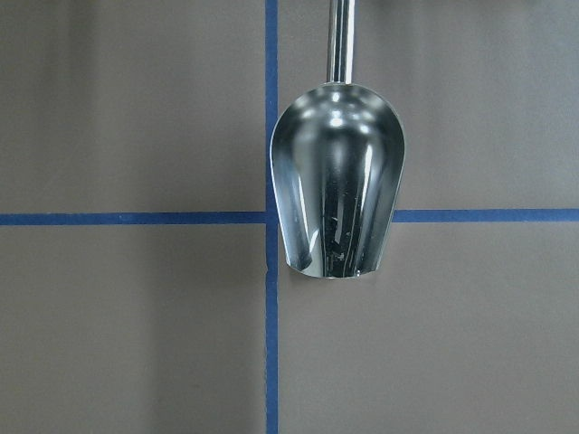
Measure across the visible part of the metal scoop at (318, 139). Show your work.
Actual size ≈ 9.5 cm
Endpoints: (271, 139), (403, 139)
Apparent size = 403 − 271 = 132 px
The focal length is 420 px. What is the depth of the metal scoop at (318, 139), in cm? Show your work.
Depth = focal length × actual size ÷ apparent size = 420 × 9.5 ÷ 132 = 30.2 cm
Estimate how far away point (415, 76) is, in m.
0.338
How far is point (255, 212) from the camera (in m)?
0.344
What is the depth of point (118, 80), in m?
0.351
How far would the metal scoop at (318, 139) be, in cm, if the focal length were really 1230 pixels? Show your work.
Depth = focal length × actual size ÷ apparent size = 1230 × 9.5 ÷ 132 = 88.5 cm
